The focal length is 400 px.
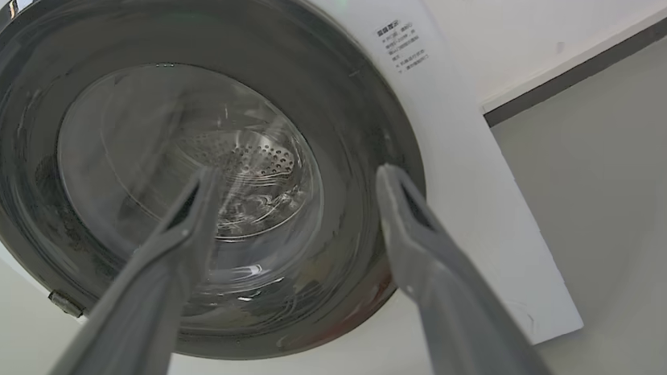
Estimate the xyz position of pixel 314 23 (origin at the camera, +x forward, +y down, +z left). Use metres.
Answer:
(0.294, -0.125, 0.014)

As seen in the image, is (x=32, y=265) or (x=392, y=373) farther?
(x=392, y=373)

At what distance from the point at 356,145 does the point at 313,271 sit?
0.592 ft

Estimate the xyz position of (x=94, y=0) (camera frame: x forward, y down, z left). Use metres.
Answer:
(0.293, -0.152, 0.195)

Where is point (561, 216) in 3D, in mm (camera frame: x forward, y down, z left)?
(724, 49, -388)

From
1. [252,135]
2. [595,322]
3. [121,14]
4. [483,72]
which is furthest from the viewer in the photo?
[483,72]

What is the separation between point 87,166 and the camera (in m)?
0.43

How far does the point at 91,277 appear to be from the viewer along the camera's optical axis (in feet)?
1.58

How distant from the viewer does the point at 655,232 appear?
2.032 feet

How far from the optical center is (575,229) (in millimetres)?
691

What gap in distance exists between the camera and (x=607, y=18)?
79.8 centimetres

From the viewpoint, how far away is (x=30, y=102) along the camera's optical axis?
353 mm

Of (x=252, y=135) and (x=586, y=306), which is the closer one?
(x=252, y=135)

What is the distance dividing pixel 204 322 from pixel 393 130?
361mm

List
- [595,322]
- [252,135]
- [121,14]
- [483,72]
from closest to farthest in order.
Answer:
[121,14] < [252,135] < [595,322] < [483,72]

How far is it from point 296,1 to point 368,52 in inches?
3.26

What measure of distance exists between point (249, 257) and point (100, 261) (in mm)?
187

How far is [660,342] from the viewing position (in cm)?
52.3

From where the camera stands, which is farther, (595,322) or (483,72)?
(483,72)

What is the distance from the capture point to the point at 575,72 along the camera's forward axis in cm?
85.9

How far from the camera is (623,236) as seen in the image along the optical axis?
0.64 m

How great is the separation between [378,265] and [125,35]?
1.079 ft

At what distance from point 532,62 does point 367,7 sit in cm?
66.1
